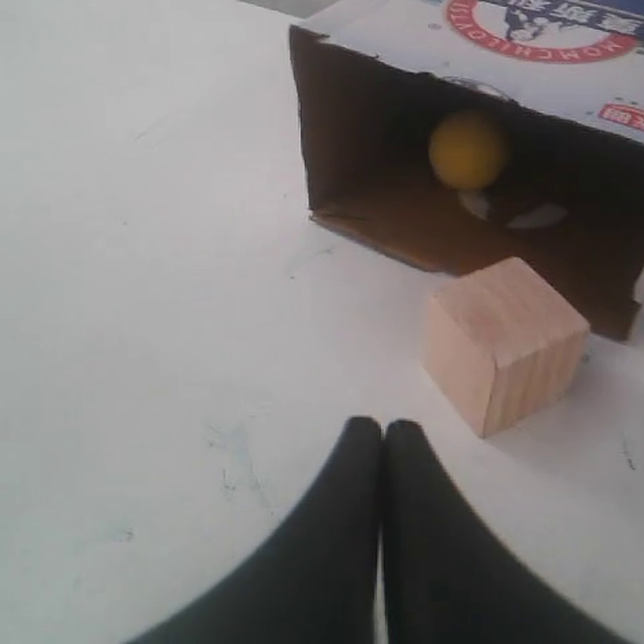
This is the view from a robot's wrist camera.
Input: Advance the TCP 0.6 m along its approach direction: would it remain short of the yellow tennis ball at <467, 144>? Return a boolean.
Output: False
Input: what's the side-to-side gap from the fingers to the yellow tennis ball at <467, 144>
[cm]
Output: 6.2 cm right.
